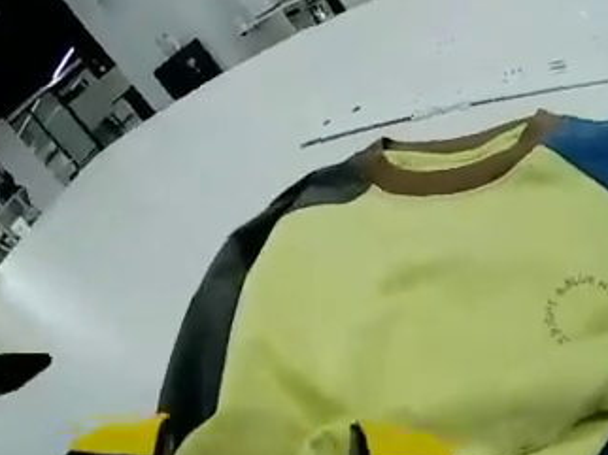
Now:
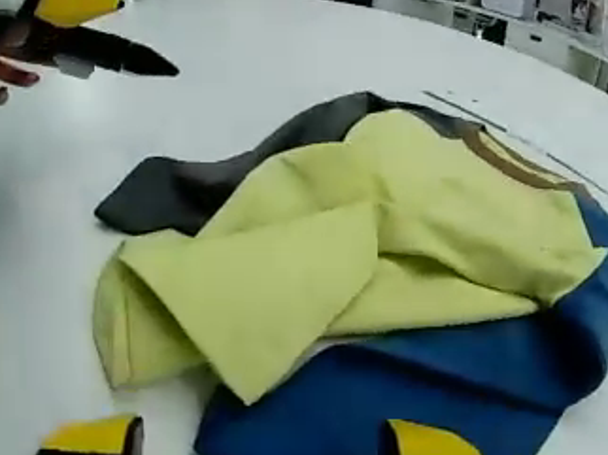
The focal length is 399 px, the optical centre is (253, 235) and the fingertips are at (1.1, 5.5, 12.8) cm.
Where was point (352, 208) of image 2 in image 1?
out of view
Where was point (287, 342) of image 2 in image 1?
out of view
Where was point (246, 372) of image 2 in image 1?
out of view
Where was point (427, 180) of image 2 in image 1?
[369, 304]
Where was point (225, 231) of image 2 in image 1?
out of view
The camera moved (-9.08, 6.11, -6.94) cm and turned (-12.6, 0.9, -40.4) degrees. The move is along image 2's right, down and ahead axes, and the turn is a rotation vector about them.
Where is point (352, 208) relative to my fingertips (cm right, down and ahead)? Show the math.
In image 1: out of view, so can't triangulate
Depth ≈ 20.2 cm
Right of the camera = (x - centre x) × depth / focal length = (352 - 253) × 20.2 / 399 = 5.0 cm
Down from the camera = (y - centre y) × depth / focal length = (208 - 235) × 20.2 / 399 = -1.4 cm
From the fingertips = (right, down, depth) - fingertips = (5.0, -1.4, 20.2) - (1.1, 5.5, 12.8) = (3.9, -6.9, 7.4) cm
If I closed now, would that point be between the fingertips? no
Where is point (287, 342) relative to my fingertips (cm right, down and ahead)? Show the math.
In image 1: out of view, so can't triangulate
Depth ≈ 15.0 cm
Right of the camera ≈ 1.3 cm
Down from the camera ≈ 4.2 cm
From the fingertips = (right, down, depth) - fingertips = (1.3, 4.2, 15.0) - (1.1, 5.5, 12.8) = (0.2, -1.3, 2.2) cm
If I closed now, would that point be between the fingertips? no
